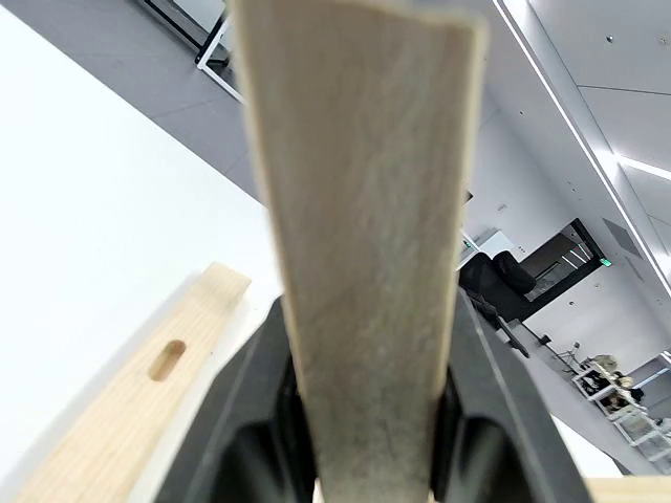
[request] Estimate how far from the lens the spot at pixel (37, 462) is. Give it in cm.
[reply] around 14.6 centimeters
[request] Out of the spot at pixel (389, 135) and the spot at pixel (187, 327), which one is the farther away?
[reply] the spot at pixel (187, 327)
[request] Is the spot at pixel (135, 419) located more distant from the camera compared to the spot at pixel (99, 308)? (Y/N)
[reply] N
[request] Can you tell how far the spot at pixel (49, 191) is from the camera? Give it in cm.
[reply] around 25.2 centimeters
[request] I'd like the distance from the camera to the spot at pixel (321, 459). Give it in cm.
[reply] around 6.1 centimeters
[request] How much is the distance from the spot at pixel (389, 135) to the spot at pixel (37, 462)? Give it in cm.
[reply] around 21.3 centimeters
